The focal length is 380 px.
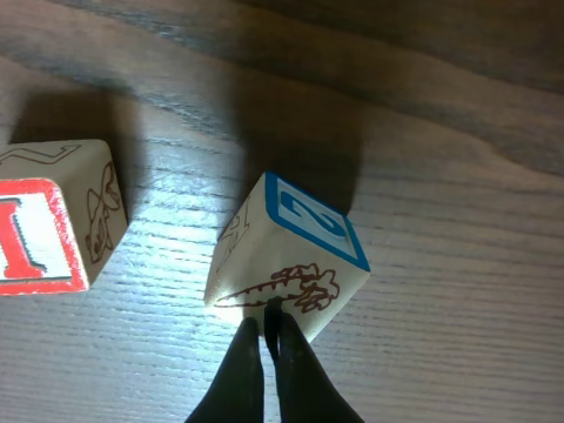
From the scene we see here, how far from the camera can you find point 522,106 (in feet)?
0.341

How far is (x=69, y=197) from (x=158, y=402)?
0.344ft

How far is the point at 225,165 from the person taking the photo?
0.107 m

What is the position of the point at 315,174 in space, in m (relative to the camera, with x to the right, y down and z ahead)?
(0.009, -0.011, 0.110)

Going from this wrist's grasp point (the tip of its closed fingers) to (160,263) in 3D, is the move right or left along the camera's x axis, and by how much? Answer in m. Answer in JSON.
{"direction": "left", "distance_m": 0.033}

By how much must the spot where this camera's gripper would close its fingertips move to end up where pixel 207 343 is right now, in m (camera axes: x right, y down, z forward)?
(-0.021, 0.013, 0.041)

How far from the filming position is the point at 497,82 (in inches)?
3.98

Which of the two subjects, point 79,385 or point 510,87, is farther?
point 79,385

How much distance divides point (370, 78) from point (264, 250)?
5.2cm

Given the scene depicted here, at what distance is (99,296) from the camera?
0.125m

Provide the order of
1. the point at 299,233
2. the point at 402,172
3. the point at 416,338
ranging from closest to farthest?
the point at 299,233 → the point at 402,172 → the point at 416,338

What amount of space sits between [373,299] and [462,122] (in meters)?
0.061

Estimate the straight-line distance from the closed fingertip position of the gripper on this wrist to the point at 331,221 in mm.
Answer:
39

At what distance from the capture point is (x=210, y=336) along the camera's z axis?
5.30 inches

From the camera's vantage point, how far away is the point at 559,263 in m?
0.127

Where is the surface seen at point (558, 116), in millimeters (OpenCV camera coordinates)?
(74, -25, 106)

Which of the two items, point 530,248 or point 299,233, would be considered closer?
point 299,233

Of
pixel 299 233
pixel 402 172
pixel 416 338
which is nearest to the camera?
pixel 299 233

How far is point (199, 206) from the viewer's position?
0.368 ft

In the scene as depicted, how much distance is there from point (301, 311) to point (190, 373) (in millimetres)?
70

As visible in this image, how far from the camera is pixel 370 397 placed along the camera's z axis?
5.96 inches

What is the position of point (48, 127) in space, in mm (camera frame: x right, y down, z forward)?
(-64, -23, 100)

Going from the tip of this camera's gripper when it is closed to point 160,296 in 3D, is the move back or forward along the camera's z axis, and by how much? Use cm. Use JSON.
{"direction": "forward", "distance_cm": 3.1}

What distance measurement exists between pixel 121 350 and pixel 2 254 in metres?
0.069

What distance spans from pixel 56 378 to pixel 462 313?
0.152m

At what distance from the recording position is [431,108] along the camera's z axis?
103 mm

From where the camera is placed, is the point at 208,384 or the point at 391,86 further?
the point at 208,384
